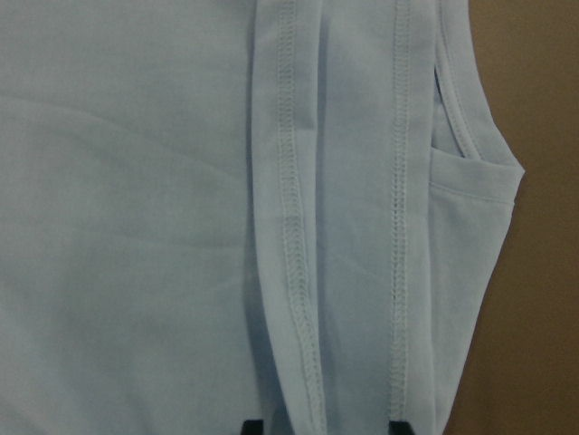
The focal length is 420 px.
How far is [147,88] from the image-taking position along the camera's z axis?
0.637ft

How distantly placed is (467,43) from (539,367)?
162 mm

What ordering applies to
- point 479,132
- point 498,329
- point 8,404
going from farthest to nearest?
point 479,132
point 498,329
point 8,404

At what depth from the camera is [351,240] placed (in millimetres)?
184

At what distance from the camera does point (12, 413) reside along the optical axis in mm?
155

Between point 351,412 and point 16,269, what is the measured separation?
147 millimetres

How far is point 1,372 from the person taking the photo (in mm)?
159

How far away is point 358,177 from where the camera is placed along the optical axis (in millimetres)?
192

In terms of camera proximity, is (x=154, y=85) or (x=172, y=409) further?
(x=154, y=85)

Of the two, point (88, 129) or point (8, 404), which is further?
point (88, 129)

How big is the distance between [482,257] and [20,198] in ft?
0.67

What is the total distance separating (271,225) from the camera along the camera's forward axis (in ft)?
0.60

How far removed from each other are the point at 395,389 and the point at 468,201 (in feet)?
0.30

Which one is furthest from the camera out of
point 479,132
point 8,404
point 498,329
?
point 479,132

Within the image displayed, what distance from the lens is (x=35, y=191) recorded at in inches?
7.00

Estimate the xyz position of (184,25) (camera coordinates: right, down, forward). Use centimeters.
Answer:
(-5.2, -9.3, 20.4)

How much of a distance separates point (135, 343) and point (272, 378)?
0.06 m

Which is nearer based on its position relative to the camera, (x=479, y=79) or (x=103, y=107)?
(x=103, y=107)

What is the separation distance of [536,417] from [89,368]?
0.18m

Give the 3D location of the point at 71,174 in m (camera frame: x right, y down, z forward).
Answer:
(-0.095, -0.018, 0.181)

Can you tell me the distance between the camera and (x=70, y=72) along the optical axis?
0.19 meters

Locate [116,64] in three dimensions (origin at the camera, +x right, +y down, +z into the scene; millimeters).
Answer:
(-82, -71, 196)

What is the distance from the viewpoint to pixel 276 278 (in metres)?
0.18
